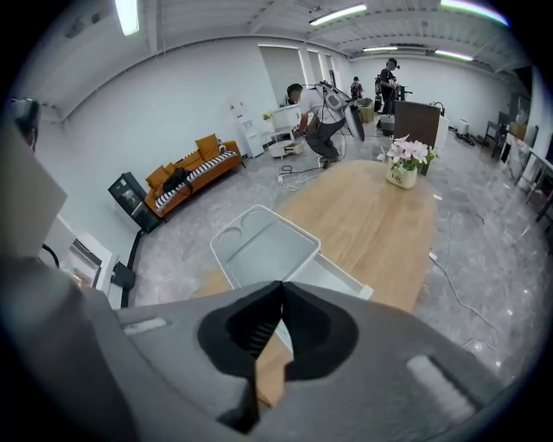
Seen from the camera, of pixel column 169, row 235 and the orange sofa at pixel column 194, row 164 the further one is the orange sofa at pixel column 194, row 164.
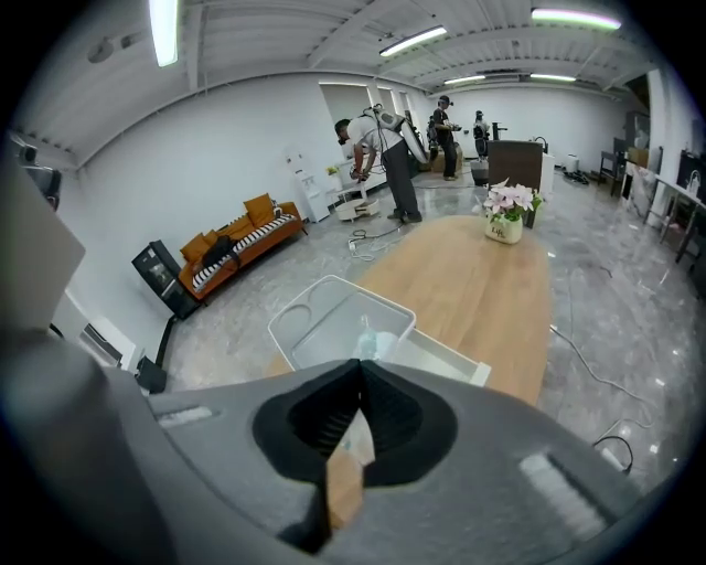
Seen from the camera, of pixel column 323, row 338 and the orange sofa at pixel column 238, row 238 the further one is the orange sofa at pixel column 238, row 238.
